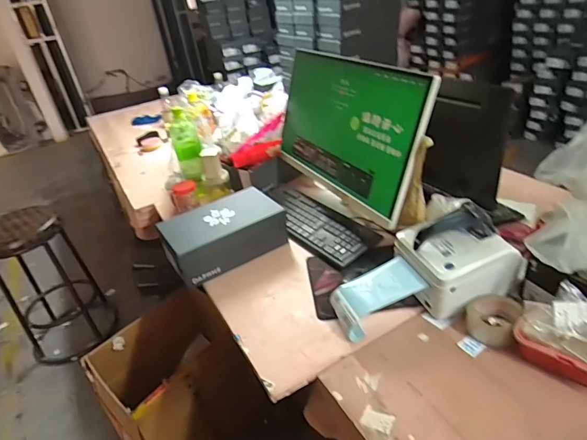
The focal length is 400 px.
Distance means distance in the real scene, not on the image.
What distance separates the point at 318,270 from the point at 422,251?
0.273m

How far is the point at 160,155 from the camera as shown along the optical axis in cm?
177.5

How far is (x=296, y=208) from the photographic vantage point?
1.170 m

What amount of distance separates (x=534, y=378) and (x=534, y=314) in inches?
4.15

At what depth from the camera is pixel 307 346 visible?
0.802 meters

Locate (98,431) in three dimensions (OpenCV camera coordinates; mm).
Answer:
(-714, 772, 1464)

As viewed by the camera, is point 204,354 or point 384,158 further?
point 204,354

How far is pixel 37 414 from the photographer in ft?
4.953

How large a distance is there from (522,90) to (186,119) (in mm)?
2170

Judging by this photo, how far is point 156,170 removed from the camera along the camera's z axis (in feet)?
5.298

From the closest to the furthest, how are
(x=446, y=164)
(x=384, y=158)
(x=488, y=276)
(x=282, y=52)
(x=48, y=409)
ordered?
(x=488, y=276)
(x=384, y=158)
(x=446, y=164)
(x=48, y=409)
(x=282, y=52)

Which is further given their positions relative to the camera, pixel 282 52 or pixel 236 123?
pixel 282 52

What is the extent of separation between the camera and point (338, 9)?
1.418 meters

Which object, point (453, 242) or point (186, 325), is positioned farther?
point (186, 325)

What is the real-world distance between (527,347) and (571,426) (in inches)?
4.88

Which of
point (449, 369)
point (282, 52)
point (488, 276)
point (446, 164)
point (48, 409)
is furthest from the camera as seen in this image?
point (282, 52)

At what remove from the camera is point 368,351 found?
2.551 feet

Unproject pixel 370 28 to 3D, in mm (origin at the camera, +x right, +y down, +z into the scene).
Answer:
(283, -703, 1479)

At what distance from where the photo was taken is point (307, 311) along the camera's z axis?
34.60 inches

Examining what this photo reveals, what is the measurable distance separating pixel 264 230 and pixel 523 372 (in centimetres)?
62.7

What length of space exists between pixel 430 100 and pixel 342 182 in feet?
1.060

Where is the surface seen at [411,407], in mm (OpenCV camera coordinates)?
(198, 314, 677)

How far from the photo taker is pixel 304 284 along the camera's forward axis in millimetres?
952
